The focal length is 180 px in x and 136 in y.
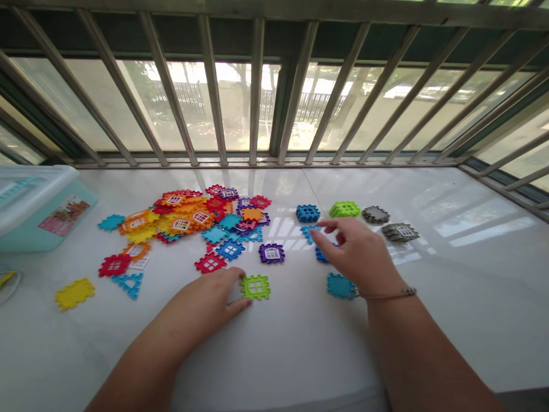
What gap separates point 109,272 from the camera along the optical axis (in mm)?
307

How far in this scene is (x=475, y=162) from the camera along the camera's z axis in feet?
2.519

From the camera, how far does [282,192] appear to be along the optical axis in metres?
0.823

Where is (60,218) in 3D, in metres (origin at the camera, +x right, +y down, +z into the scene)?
(-0.463, 0.035, 0.331)

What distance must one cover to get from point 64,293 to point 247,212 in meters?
0.398

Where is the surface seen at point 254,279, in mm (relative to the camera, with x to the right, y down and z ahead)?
(-40, 189, 337)

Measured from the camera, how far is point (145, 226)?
14.60 inches

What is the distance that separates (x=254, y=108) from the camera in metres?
0.450

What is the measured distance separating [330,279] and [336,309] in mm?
62

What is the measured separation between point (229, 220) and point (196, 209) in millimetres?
87

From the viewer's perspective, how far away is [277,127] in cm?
57.0

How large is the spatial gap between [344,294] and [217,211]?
13.92 inches

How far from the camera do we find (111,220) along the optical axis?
1.269 ft

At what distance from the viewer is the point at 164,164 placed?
0.557m

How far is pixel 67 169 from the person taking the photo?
0.345 m

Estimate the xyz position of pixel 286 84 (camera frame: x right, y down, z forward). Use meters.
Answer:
(0.029, -0.411, 0.468)
